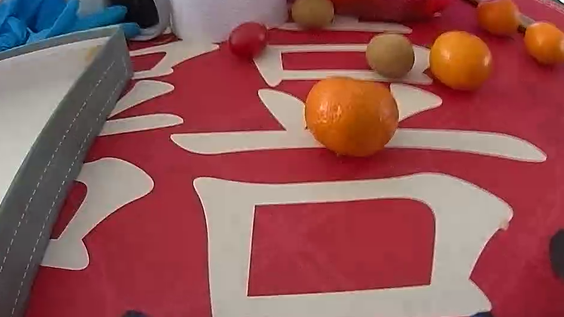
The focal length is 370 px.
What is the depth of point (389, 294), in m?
0.121
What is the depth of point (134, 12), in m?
0.225
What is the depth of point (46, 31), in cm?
18.4
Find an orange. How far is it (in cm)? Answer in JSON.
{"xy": [351, 116], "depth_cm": 13.5}
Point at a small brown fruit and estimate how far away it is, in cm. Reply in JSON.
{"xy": [388, 52], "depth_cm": 18.0}
